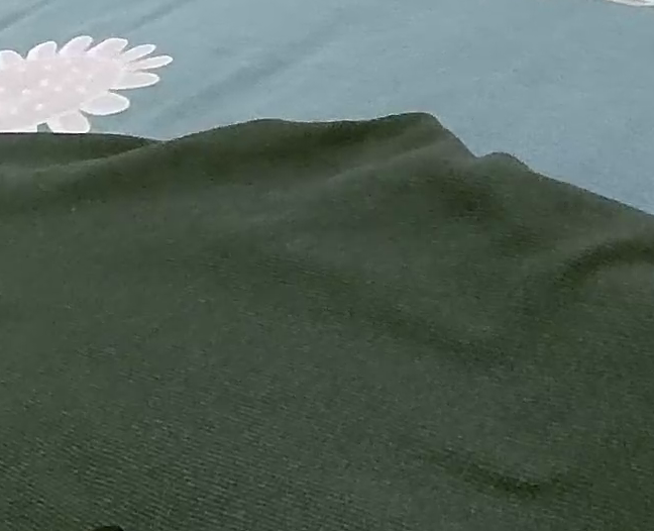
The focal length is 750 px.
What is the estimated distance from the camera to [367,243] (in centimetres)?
20.4

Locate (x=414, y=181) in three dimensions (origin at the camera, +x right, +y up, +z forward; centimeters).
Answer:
(2.5, 2.5, 21.7)

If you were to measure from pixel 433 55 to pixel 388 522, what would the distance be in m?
0.245

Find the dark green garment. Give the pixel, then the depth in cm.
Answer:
[358, 382], 17.0 cm

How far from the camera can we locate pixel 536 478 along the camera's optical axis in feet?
0.474

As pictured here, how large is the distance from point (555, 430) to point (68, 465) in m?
0.108

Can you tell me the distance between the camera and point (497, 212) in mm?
201

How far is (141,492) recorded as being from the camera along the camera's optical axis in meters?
0.152

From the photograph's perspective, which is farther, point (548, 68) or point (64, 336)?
point (548, 68)

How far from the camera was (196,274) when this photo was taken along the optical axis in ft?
0.672

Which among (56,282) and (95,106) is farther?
(95,106)

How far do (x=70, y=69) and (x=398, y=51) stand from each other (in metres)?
0.168

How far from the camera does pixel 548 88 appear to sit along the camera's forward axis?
11.81 inches

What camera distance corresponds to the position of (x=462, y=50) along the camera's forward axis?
1.106 feet

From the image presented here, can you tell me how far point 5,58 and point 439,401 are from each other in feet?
1.159

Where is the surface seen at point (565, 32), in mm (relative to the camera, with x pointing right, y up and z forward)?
(116, 119, 352)

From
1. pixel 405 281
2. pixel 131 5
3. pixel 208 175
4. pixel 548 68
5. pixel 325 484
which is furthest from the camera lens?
pixel 131 5

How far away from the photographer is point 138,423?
0.167 meters
